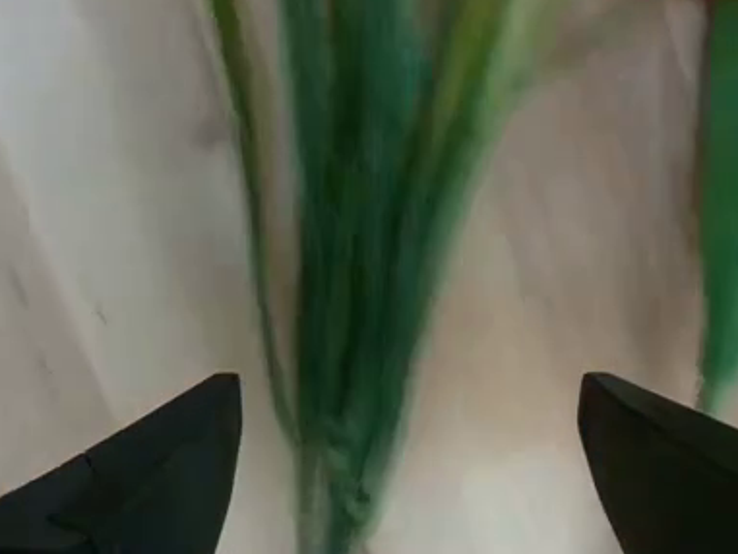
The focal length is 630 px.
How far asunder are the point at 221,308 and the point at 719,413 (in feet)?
0.349

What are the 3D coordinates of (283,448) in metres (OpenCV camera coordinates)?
(-0.018, 0.036, 0.131)

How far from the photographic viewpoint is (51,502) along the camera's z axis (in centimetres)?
6.3

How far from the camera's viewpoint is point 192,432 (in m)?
0.081

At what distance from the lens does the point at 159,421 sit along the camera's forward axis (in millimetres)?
84

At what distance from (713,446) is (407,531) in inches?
2.92

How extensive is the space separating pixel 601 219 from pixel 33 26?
0.119 meters

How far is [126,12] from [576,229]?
0.099 m

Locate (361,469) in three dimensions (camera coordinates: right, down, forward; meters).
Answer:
(-0.002, 0.040, 0.130)

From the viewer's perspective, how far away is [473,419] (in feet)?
0.430

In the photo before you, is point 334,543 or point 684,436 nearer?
point 684,436

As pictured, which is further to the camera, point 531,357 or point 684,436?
point 531,357

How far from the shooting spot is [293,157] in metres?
0.127

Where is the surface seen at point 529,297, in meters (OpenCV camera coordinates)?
(0.033, 0.004, 0.129)

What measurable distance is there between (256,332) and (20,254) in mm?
51

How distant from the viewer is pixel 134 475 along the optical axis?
0.068 m

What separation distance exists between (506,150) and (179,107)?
6.6 cm

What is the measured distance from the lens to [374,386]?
128 mm

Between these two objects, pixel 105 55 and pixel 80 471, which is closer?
pixel 80 471

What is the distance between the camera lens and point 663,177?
0.128m

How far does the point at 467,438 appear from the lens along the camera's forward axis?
13.1cm
